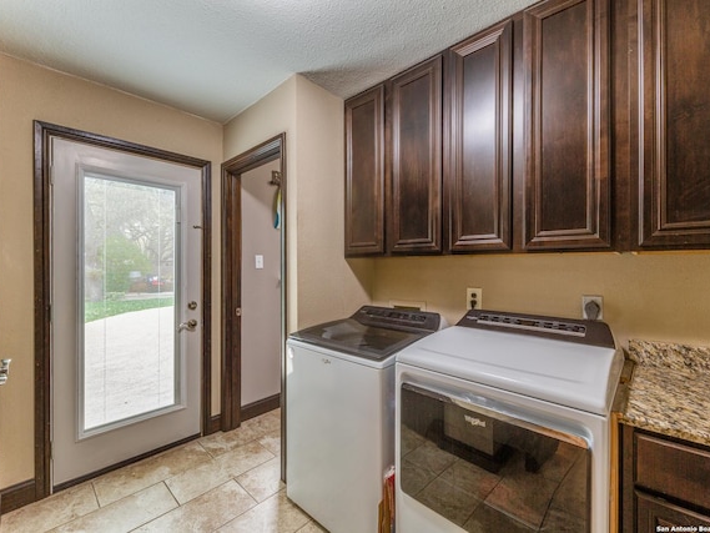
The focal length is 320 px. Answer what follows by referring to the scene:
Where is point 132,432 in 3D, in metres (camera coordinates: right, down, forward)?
(-1.43, 1.07, 2.14)

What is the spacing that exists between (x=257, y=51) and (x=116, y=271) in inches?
61.1

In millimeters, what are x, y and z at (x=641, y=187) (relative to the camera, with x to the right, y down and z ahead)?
(990, -271, 1082)

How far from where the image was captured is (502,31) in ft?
4.57

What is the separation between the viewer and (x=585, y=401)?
2.88ft

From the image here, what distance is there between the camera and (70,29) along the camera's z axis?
5.01 ft

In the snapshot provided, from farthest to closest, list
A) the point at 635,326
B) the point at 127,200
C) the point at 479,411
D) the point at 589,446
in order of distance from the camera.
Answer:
the point at 127,200, the point at 635,326, the point at 479,411, the point at 589,446

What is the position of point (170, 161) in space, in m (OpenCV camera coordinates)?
(-1.26, -0.72, 2.26)

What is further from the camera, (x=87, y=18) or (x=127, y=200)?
(x=127, y=200)

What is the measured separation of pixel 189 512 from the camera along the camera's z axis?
1.71 metres

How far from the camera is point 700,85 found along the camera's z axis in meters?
0.98

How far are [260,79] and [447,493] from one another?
2243mm

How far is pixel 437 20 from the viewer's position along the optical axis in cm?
143

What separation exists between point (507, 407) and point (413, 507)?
24.2 inches

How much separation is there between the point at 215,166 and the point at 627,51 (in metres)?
2.44

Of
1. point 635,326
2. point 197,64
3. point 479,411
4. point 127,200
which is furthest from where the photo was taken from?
point 127,200

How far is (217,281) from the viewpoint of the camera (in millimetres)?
2497

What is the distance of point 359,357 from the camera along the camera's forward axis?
4.63 feet

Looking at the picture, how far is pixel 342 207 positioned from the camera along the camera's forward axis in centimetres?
207

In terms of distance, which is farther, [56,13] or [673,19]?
[56,13]

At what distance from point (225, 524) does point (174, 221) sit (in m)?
1.85

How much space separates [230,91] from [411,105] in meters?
1.15
